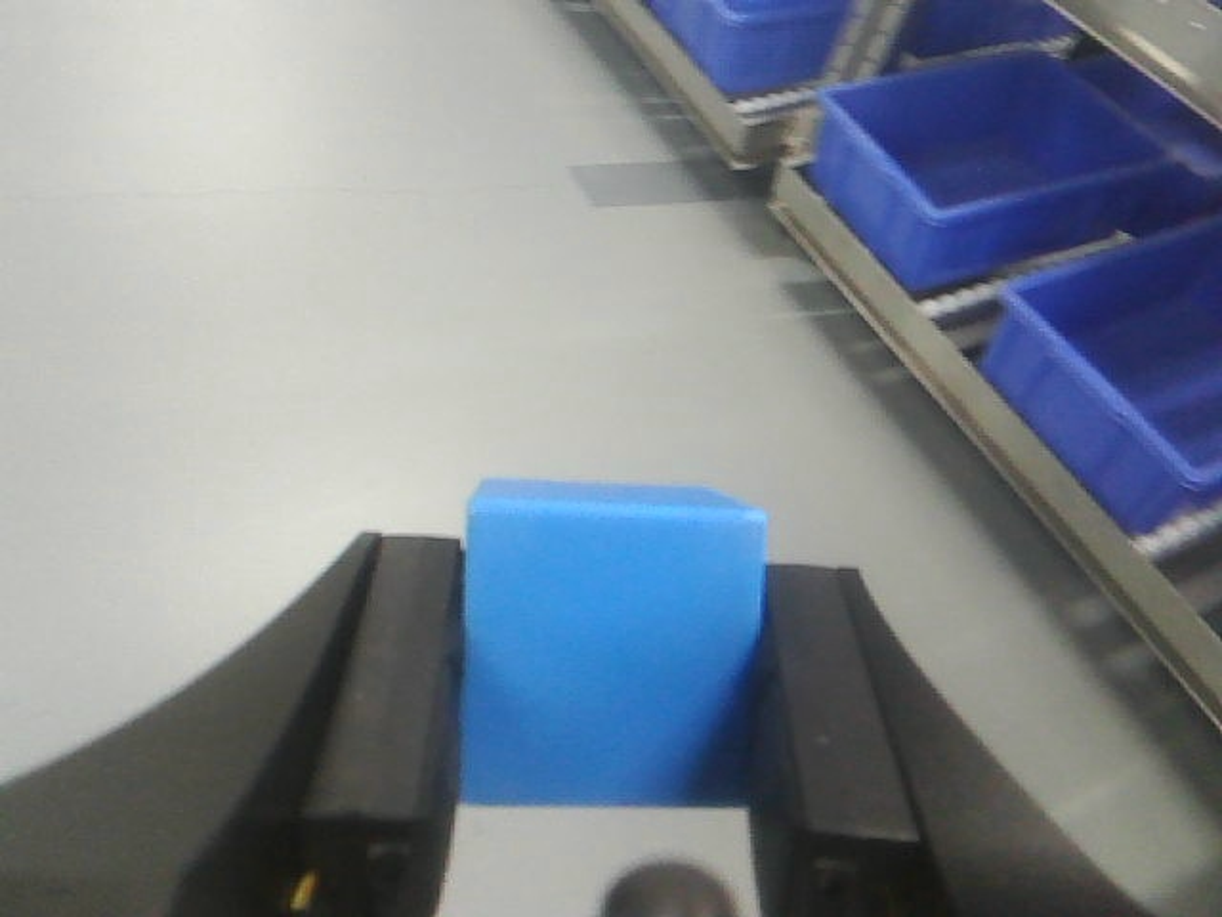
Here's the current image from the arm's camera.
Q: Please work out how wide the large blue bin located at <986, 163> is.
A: I'd estimate 20.0 in.
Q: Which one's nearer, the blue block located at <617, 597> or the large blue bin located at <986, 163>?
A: The blue block is in front.
